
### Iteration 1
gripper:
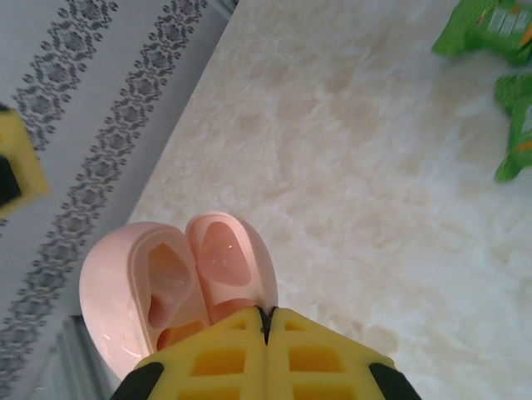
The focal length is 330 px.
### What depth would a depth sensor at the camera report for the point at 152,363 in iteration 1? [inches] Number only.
2.5

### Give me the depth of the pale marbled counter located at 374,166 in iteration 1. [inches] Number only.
12.1


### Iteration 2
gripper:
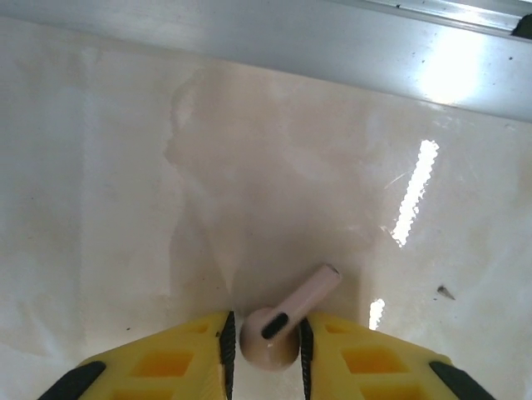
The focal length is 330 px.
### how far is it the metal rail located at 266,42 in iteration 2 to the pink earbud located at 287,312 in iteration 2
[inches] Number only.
2.7

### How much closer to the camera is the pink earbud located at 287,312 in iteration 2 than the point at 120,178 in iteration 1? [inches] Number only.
22.5

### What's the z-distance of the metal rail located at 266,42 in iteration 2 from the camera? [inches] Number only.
3.1

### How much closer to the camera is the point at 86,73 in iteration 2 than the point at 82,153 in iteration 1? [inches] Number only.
20.7

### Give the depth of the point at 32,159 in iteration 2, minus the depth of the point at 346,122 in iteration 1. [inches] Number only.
-10.6

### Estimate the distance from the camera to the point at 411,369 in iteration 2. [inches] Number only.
2.4

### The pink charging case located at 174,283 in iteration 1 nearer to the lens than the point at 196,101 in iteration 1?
Yes.

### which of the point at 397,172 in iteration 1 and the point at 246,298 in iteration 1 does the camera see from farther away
point at 397,172 in iteration 1

